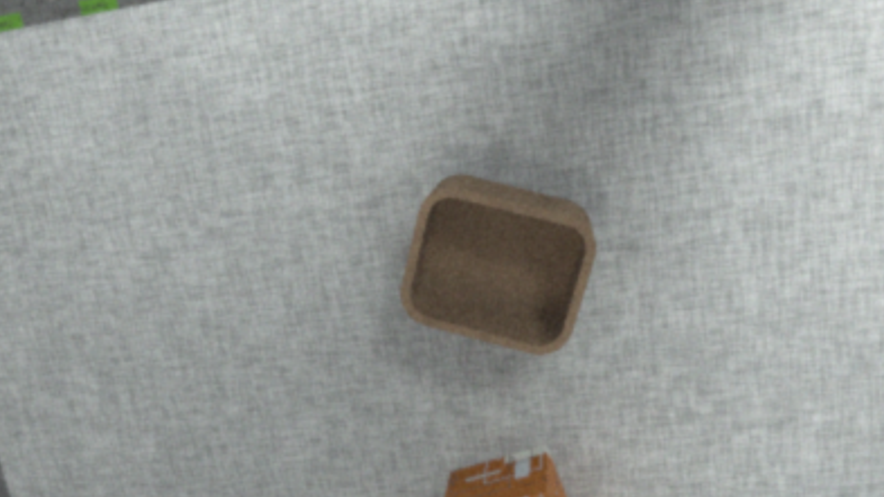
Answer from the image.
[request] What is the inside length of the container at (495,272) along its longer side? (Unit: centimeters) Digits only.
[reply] 8.2
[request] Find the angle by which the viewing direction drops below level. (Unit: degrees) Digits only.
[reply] 75
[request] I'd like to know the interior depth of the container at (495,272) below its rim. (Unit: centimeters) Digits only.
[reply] 4.2
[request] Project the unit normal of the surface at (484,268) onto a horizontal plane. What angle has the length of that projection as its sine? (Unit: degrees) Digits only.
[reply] 0
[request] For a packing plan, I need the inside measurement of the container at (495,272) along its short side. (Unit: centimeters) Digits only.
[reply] 6.5
